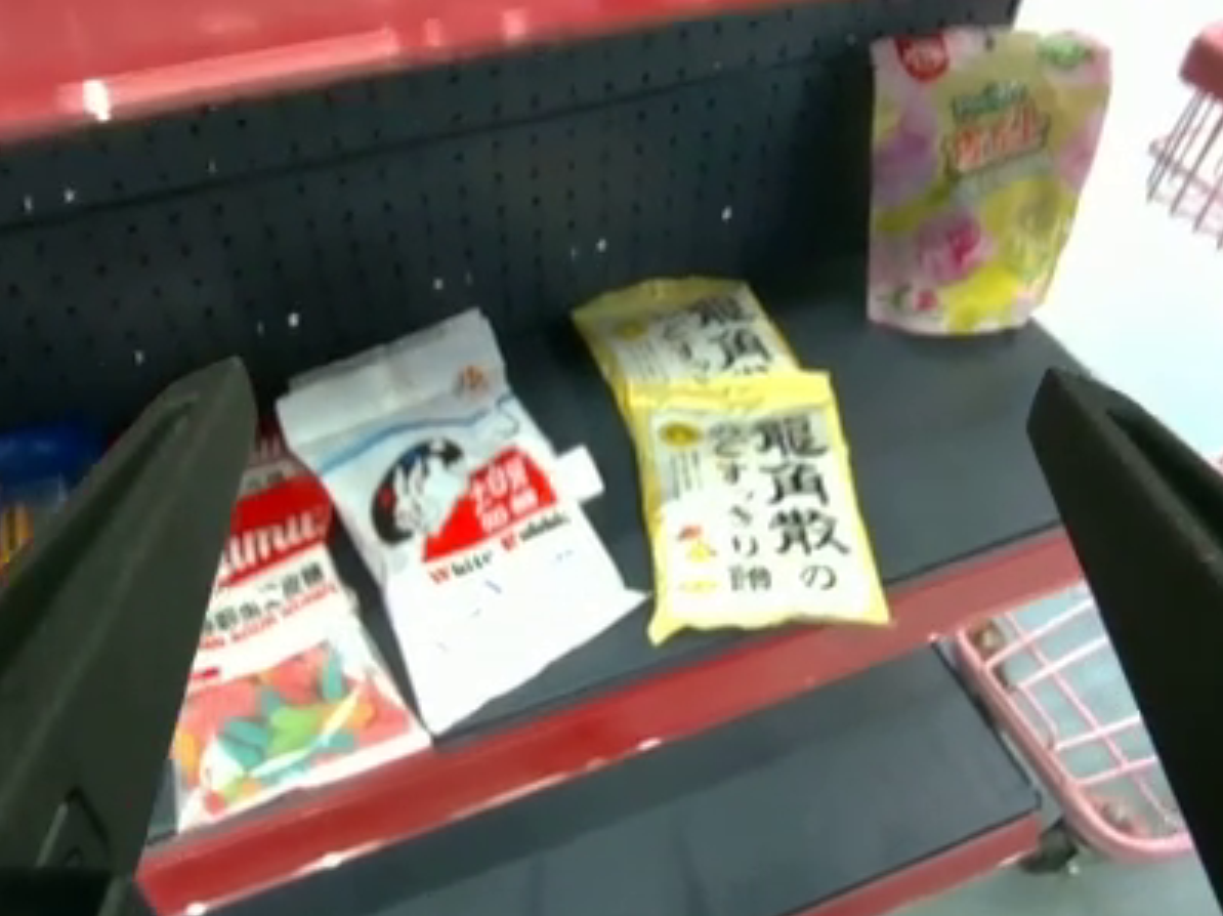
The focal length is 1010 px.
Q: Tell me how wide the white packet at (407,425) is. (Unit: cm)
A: 12.3 centimetres
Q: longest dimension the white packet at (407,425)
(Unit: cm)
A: 21.9 centimetres
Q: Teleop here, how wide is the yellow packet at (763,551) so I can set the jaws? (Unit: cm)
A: 12.7 centimetres
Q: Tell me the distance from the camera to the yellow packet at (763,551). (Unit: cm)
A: 57.8 centimetres
